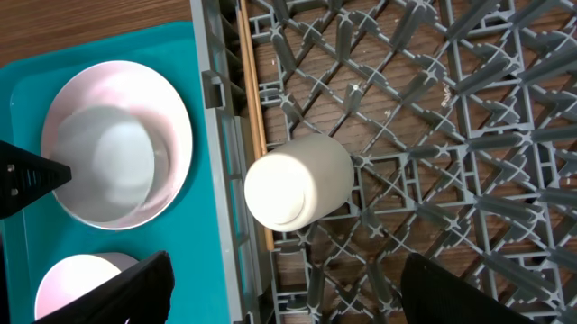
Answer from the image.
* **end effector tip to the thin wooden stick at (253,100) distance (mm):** 217
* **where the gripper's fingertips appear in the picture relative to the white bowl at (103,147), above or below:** below
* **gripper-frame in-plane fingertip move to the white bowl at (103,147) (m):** left: 0.213, then down: 0.054
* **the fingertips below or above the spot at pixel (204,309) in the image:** above
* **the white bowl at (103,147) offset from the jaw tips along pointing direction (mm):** 239
